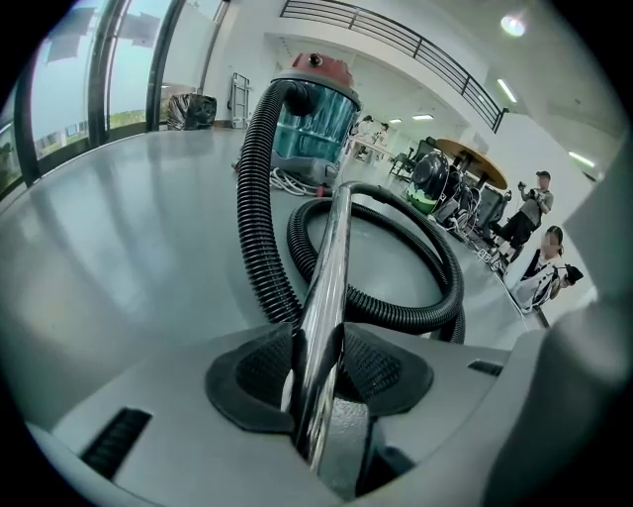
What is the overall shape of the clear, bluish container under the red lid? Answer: Cylindrical
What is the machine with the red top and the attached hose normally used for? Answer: Vacuuming up dirt
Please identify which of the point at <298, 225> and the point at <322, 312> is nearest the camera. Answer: the point at <322, 312>
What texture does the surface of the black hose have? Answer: Ribbed
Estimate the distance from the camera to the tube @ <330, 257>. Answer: 13.4 centimeters
